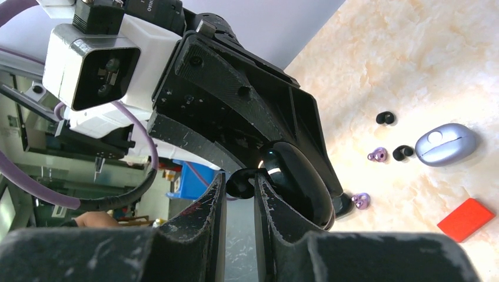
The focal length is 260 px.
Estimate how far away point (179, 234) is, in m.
0.066
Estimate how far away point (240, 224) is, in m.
0.723
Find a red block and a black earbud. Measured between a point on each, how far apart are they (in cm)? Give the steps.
Red block: pixel (470, 217), depth ≈ 28.5 cm
Black earbud: pixel (404, 151), depth ≈ 36.9 cm
Gap in the image plane ≈ 7.6 cm
Depth gap = 36.9 - 28.5 = 8.4 cm
Straight-line distance = sqrt(gap in the image plane^2 + depth gap^2) = sqrt(7.6^2 + 8.4^2) = 11.3 cm
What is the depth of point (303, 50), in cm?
64.9
